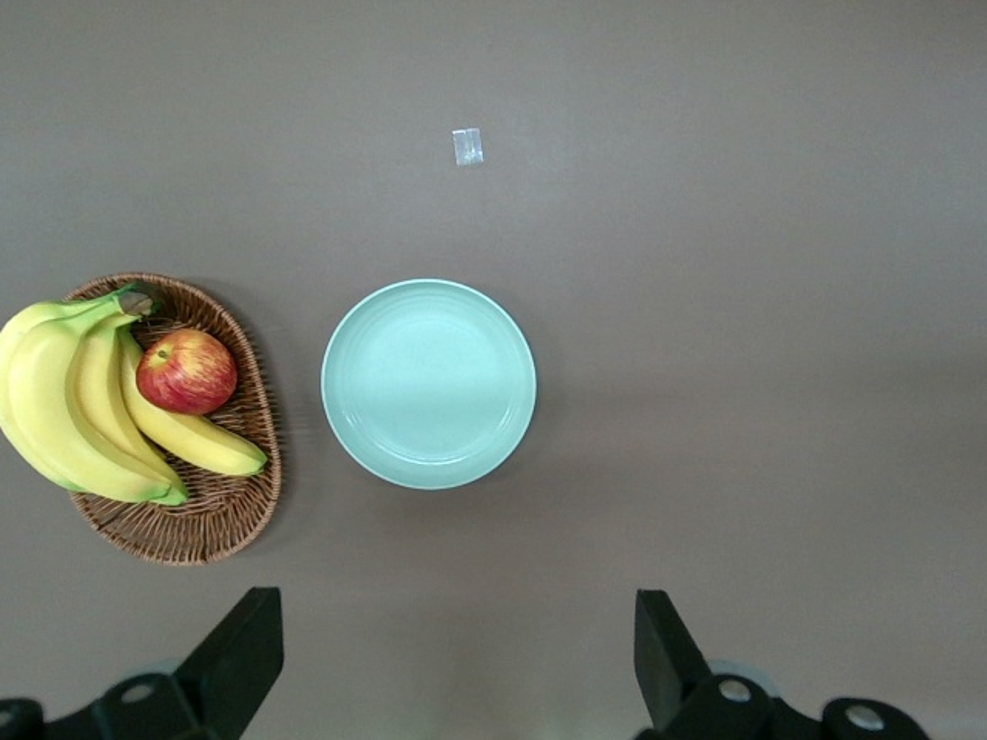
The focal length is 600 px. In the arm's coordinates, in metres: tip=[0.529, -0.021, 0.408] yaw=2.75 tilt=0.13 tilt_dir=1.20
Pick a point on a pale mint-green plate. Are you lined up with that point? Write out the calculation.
Pale mint-green plate: at (429, 386)
Going straight down, the gripper lands at: (485, 349)
Offset right in the picture: about -0.054 m
Offset up in the picture: about -0.034 m
Picture right, in the arm's axes = (cos(yaw), sin(yaw)) = (cos(2.75), sin(2.75)) = (-0.924, 0.382)
Picture up, in the arm's axes = (-sin(yaw), cos(yaw)) = (-0.382, -0.924)
Move = offset right * picture right + offset up * picture up = -0.054 * (-0.924, 0.382) + (-0.034) * (-0.382, -0.924) = (0.063, 0.011) m
Goal = tip + move = (0.529, -0.021) + (0.063, 0.011) = (0.592, -0.010) m
Length of the move = sqrt(0.063^2 + 0.011^2) = 0.064 m
Lined up (within 0.02 m)? 0.064 >= 0.02, so no
